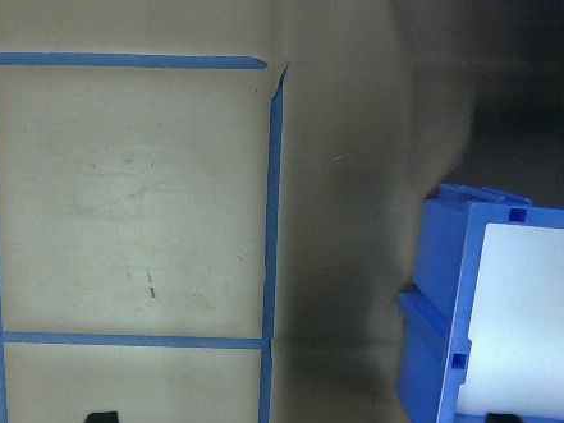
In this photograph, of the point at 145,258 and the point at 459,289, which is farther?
the point at 145,258

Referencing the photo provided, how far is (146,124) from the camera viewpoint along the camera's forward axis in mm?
463

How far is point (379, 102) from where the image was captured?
0.468m

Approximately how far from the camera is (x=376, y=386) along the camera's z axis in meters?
0.503

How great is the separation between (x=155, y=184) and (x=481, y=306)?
10.97 inches

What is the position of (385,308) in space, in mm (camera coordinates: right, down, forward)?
(85, 81, 493)

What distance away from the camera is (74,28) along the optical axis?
1.479ft

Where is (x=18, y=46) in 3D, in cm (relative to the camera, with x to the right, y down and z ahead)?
(-20.4, -12.8, 45.1)

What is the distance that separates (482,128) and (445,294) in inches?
5.54

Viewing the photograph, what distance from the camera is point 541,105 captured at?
473 millimetres

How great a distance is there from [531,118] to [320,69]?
16.7 centimetres

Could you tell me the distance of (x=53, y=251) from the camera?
476mm

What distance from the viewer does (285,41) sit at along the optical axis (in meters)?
0.458

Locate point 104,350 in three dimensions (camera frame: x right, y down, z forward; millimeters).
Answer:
(-151, 118, 490)

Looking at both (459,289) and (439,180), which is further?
(439,180)

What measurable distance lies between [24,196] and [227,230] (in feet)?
0.546

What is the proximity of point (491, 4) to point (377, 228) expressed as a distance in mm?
187

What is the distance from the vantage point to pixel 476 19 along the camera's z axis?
462mm

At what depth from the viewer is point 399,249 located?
1.597 ft

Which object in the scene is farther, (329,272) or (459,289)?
(329,272)

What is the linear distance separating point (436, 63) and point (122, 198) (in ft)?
0.876
